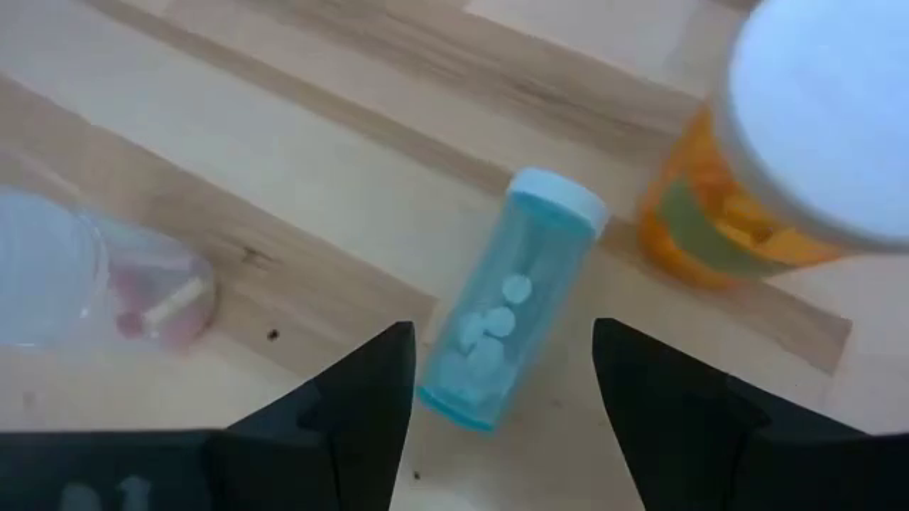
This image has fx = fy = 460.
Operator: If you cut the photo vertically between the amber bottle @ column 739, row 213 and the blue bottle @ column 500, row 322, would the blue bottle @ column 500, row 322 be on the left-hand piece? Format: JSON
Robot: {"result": "yes"}
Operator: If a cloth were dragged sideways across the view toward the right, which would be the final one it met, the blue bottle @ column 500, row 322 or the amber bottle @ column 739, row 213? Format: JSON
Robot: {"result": "the amber bottle"}
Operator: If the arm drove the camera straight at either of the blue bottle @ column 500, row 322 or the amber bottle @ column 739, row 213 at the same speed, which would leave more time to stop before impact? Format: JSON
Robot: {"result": "the blue bottle"}
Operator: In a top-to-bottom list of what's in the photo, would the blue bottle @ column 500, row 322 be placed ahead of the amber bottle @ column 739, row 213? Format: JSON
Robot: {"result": "no"}
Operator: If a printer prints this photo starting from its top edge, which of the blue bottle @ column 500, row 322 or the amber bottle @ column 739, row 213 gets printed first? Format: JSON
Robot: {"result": "the amber bottle"}
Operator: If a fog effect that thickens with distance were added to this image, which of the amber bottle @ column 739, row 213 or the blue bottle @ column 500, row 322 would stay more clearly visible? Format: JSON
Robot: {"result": "the amber bottle"}
